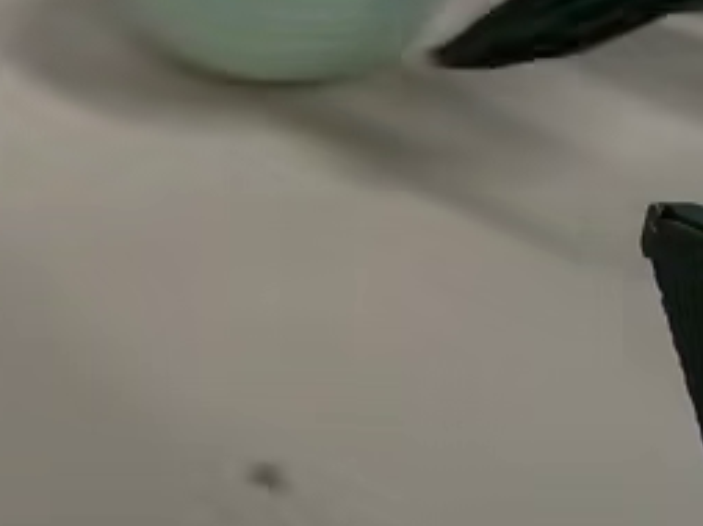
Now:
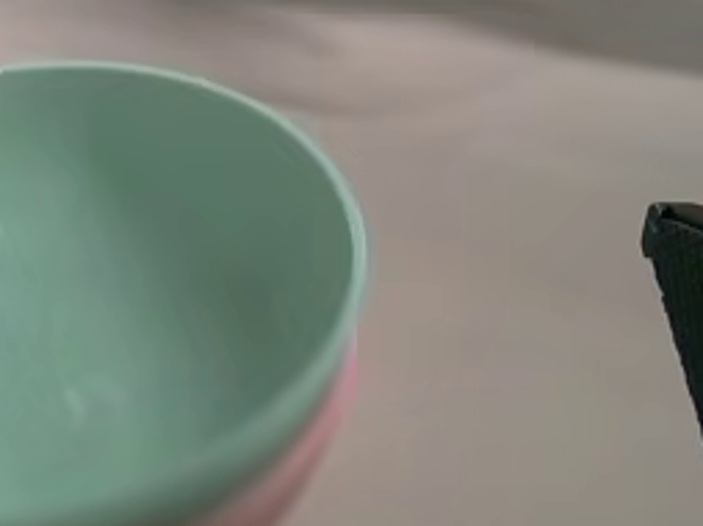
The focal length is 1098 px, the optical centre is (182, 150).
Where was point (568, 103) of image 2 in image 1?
out of view
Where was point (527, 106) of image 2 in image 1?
out of view
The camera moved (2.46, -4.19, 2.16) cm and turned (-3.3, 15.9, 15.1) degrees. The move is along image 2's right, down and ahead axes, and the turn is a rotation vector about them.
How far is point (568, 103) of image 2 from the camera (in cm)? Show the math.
Same point in image 1: out of view, so can't triangulate
Depth ≈ 37.9 cm
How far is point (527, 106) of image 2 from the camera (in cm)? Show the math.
Same point in image 1: out of view, so can't triangulate
Depth ≈ 37.8 cm
